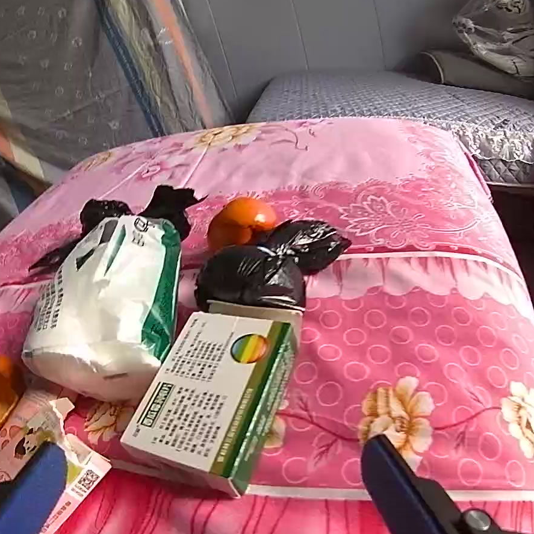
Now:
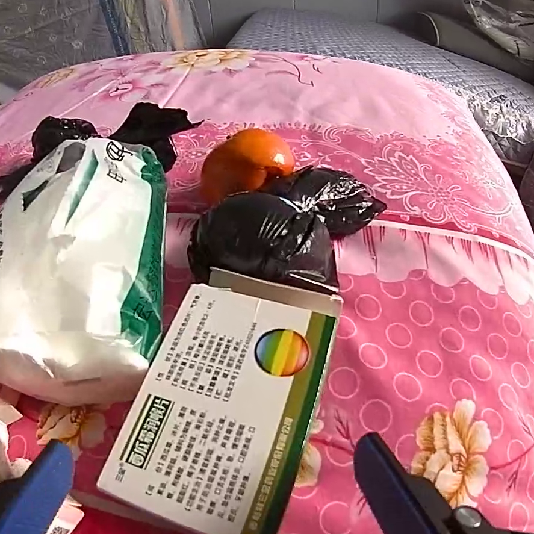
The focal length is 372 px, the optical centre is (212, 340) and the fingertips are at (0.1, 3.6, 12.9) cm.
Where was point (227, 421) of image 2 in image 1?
[208, 394]
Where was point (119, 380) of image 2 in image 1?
[140, 375]
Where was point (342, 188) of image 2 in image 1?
[314, 234]
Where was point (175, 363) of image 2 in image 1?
[178, 362]
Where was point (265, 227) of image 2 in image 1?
[241, 267]
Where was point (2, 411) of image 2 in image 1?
[60, 404]
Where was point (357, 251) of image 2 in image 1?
[326, 281]
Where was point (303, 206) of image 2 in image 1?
[278, 251]
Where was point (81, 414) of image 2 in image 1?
[117, 409]
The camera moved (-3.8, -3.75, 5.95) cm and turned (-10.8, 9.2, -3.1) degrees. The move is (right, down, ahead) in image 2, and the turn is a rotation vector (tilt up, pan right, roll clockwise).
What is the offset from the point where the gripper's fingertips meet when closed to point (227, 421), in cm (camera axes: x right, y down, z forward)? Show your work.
In image 1: (208, 394)
Lens distortion: small
Without the rotation = (208, 394) rotated by (10.8, -9.2, 3.1) degrees = (147, 322)
Parallax in y = 322 - 421 = -99 px
Pixels from centre = 322 - 340 = -18 px
Depth = (focal length × move down - pixels from centre × move ahead) / parallax = (372 × (-3.75) - (-18) × 5.95) / (-99) = (-1395 - (-107.1)) / (-99) = -1287.9 / (-99) = 13.0 cm
Right of the camera = (x - centre x) × depth / focal length = (227 - 212) × 13.0 / 372 = 0.5 cm
Down from the camera = (y - centre y) × depth / focal length = (421 - 340) × 13.0 / 372 = 2.8 cm
Offset = (right, down, depth) - fingertips = (0.5, 2.8, 13.0) - (0.1, 3.6, 12.9) = (0.4, -0.8, 0.1) cm
Is that point where the fingertips would close? yes
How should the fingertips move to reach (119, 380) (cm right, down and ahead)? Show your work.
In image 1: (140, 375)
Lens distortion: small
Without the rotation = (140, 375) rotated by (10.8, -9.2, 3.1) degrees = (75, 299)
Parallax in y = 299 - 380 = -81 px
Pixels from centre = 299 - 340 = -41 px
Depth = (focal length × move down - pixels from centre × move ahead) / parallax = (372 × (-3.75) - (-41) × 5.95) / (-81) = (-1395 - (-243.95)) / (-81) = -1151.05 / (-81) = 14.2 cm
Right of the camera = (x - centre x) × depth / focal length = (119 - 212) × 14.2 / 372 = -3.5 cm
Down from the camera = (y - centre y) × depth / focal length = (380 - 340) × 14.2 / 372 = 1.5 cm
Offset = (right, down, depth) - fingertips = (-3.5, 1.5, 14.2) - (0.1, 3.6, 12.9) = (-3.6, -2.1, 1.3) cm
Is that point where the fingertips would close? no
